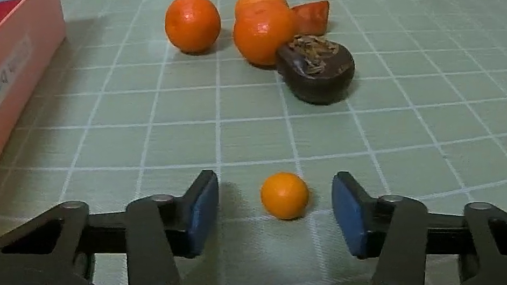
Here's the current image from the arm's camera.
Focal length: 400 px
With the gripper opened to 11 cm, will the dark wrinkled fruit located at (317,68) fit between the fingers?
yep
Compare the depth of the small orange fruit located at (191,22) and the dark wrinkled fruit located at (317,68). Which is farther? Answer in a sentence.
From the camera's viewpoint, the farther of the small orange fruit located at (191,22) and the dark wrinkled fruit located at (317,68) is the small orange fruit.
Tell me the distance from the viewpoint to the round orange fruit located at (266,25). Give it in centimetres. Answer in a sentence.
The round orange fruit located at (266,25) is at a depth of 24.3 cm.
